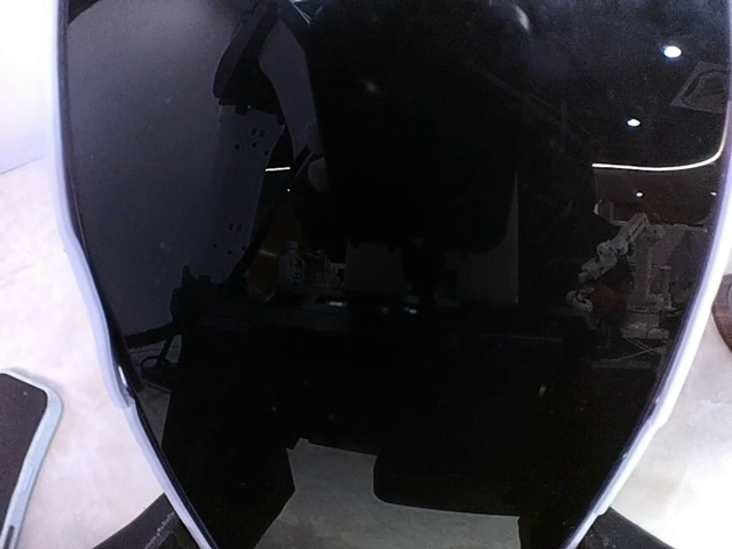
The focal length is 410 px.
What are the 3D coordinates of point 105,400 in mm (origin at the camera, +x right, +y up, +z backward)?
(-152, -73, -193)

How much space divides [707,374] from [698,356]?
1.4cm

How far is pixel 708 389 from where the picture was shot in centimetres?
17.9

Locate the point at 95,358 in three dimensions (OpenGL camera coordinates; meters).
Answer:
(-0.172, -0.053, -0.212)

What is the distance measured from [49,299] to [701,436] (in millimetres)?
451

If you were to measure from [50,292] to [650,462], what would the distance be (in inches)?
16.35

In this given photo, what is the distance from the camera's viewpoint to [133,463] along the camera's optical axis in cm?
17.1

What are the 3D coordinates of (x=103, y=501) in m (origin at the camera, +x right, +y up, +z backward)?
(-0.137, -0.117, -0.155)

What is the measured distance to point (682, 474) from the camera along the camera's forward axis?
0.495ft

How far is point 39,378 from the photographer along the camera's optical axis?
0.658 ft

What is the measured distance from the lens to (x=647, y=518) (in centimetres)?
14.0

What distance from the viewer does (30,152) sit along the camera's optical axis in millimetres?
419

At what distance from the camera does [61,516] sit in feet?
0.476

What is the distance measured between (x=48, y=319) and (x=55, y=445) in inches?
4.10

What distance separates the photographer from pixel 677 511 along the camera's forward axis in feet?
0.453

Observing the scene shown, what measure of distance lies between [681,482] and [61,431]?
1.143 ft

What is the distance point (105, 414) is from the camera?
0.188 metres
